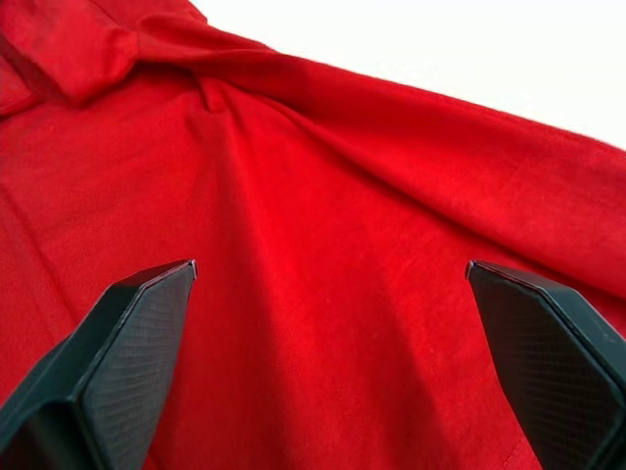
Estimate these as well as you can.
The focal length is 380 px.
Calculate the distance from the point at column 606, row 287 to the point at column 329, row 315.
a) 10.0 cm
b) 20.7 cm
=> a
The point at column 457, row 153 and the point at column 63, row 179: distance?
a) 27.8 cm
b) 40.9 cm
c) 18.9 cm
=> c
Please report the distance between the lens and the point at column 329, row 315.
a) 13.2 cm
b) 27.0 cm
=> a
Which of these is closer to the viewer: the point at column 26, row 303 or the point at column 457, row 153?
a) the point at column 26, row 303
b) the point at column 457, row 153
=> a
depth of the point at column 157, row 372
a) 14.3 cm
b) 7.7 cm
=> b
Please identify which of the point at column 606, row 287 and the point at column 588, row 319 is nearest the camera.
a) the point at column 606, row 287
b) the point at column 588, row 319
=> b
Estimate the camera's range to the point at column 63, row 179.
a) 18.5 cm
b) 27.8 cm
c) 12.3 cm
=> a
